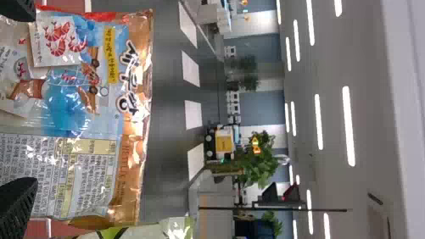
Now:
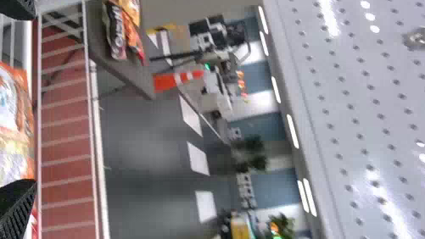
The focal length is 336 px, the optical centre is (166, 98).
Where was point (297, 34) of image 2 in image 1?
out of view
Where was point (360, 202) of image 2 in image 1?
out of view
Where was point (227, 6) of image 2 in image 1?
out of view
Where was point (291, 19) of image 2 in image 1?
out of view
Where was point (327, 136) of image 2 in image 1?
out of view
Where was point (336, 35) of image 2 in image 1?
out of view
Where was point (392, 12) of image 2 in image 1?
out of view
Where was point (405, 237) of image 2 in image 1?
out of view
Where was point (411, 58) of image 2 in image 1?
out of view
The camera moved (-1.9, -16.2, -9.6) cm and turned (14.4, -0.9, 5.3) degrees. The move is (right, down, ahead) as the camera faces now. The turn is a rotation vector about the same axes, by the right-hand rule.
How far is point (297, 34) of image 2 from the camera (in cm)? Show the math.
Same point in image 1: out of view, so can't triangulate
Depth by eye ≈ 38.8 cm
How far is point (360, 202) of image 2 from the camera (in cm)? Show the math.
Same point in image 1: out of view, so can't triangulate
Depth by eye ≈ 31.3 cm
